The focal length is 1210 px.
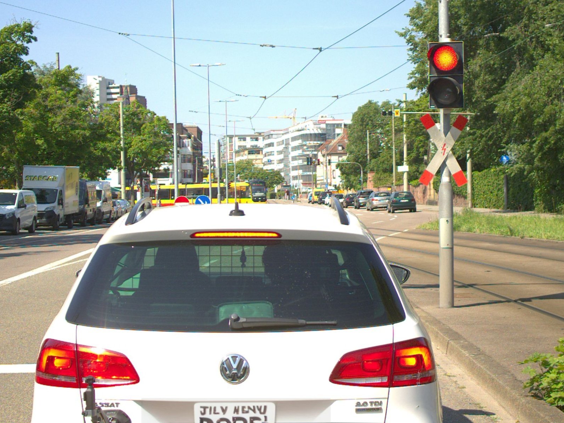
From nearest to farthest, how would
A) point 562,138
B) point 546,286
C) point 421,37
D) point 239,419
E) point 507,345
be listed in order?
point 239,419 → point 507,345 → point 546,286 → point 562,138 → point 421,37

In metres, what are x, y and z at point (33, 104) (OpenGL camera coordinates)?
(-11.59, 4.94, -56.19)

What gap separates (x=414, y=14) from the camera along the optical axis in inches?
2338

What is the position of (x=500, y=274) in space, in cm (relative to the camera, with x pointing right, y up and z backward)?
(353, -100, -1952)

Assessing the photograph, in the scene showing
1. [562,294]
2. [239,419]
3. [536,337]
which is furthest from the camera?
[562,294]

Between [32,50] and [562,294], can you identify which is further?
[32,50]

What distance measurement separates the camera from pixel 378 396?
175 inches

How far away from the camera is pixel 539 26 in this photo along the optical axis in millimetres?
56944

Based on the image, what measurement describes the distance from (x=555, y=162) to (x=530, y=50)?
604 centimetres

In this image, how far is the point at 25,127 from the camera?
5555cm

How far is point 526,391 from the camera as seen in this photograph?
8.34m

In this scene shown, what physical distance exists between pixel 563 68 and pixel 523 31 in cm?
248

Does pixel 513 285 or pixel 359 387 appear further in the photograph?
pixel 513 285

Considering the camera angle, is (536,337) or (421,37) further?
(421,37)

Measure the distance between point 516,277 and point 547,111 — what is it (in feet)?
117

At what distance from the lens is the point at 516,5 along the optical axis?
6110 cm

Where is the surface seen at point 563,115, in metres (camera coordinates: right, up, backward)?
(12.04, 4.08, -51.85)

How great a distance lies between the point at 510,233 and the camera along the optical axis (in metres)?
34.6

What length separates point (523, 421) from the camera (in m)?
8.04

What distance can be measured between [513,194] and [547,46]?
15.7 meters

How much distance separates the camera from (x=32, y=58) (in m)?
57.0

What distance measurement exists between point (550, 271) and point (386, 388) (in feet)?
52.8

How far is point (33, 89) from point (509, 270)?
128 feet
